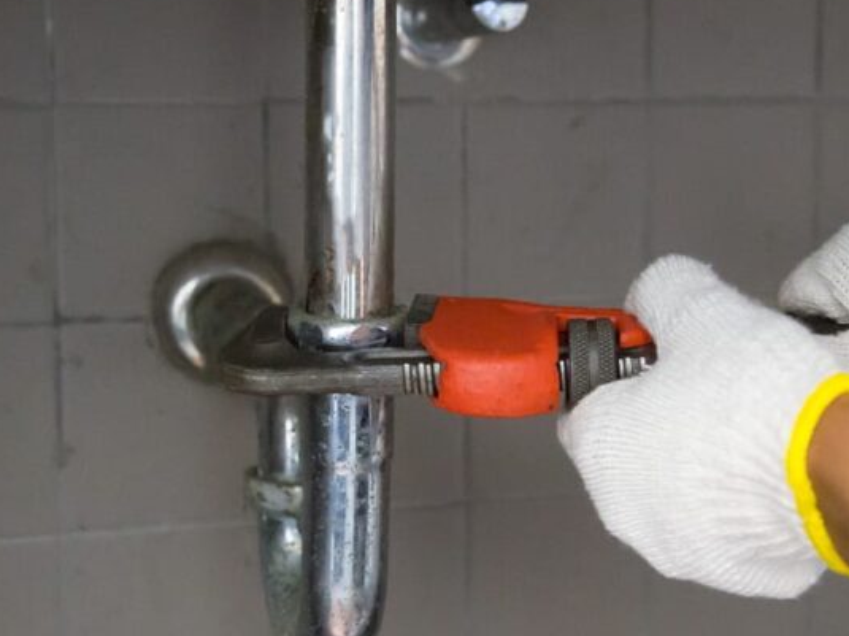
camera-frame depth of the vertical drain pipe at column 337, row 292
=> Around 92.9 centimeters.
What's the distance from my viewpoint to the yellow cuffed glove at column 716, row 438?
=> Around 78.8 centimeters.
